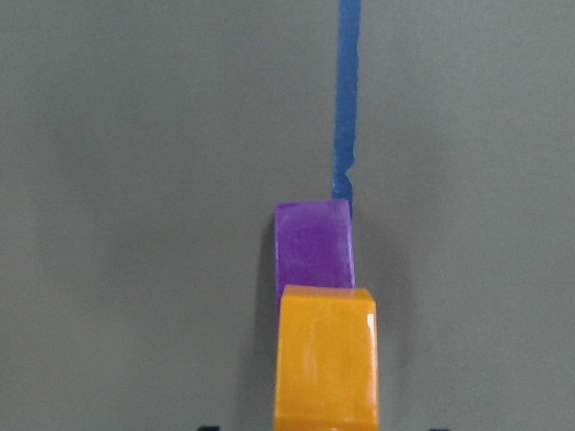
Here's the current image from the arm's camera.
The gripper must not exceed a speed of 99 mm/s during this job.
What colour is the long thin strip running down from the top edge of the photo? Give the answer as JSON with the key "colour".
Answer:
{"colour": "blue"}
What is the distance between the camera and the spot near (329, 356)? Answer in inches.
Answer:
~5.2 inches
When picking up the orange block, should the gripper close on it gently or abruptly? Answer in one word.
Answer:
Gently
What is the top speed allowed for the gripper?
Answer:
99 mm/s
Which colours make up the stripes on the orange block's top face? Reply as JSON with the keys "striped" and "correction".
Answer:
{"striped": false, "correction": "The orange block's top face is plain, with no stripes."}
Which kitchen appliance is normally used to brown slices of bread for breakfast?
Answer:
A toaster
